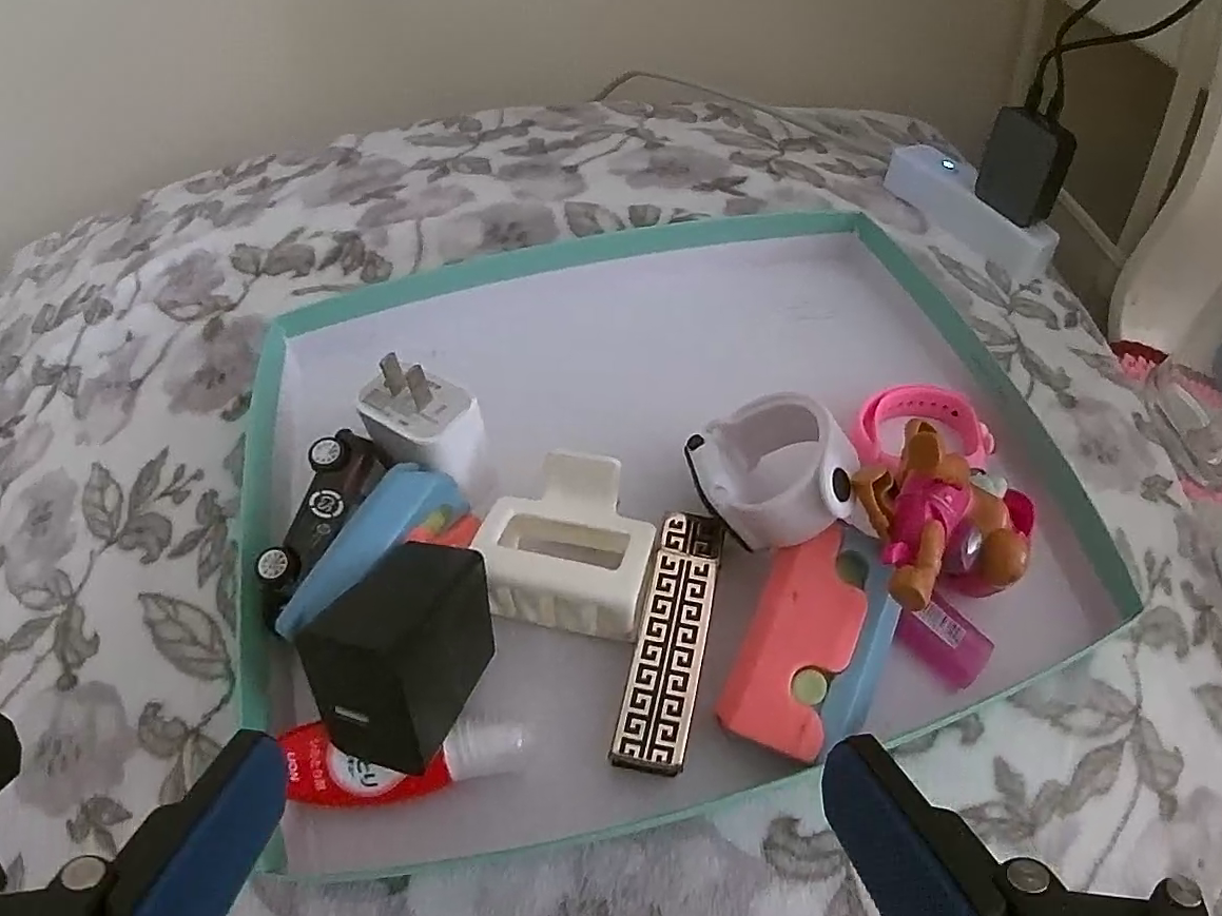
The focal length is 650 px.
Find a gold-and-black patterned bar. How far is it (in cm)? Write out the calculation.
Position in the image: (671, 642)
Edges: (638, 637), (704, 650)
Size in pixels = sqrt((704 - 638)**2 + (650 - 637)**2) = 67 px
Actual size ~ 1.9 cm
Distance from the camera = focal length * actual size / size in pixels = 650 * 1.9 / 67 = 18.4 cm
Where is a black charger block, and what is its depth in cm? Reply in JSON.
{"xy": [402, 653], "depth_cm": 14.1}
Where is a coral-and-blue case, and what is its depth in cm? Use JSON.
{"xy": [802, 653], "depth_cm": 16.7}
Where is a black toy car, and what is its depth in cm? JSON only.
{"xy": [317, 510], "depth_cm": 19.9}
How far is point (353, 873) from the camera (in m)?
0.154
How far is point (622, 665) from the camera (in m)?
0.196
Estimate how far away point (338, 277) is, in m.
0.322
